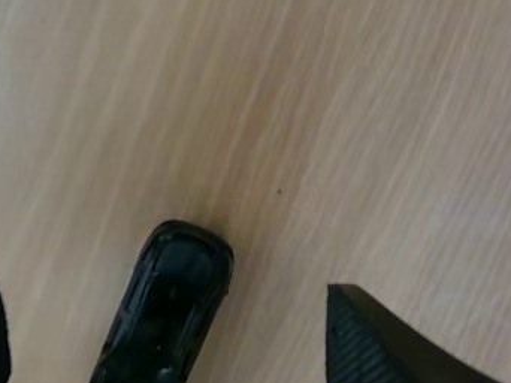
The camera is 7.2 inches above the table.
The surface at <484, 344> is 0.0 inches above the table.
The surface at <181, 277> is 0.7 inches above the table.
